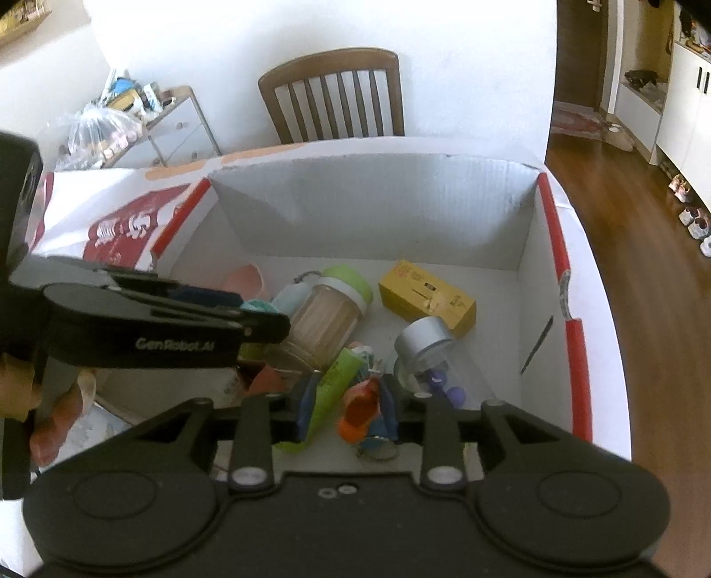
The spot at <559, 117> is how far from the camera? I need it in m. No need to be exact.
1.79
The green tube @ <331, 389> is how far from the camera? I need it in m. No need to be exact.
0.21
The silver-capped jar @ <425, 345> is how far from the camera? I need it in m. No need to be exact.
0.19
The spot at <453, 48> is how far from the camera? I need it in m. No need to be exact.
0.77
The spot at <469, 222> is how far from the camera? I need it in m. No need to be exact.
0.25
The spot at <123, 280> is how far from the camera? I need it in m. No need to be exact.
0.16
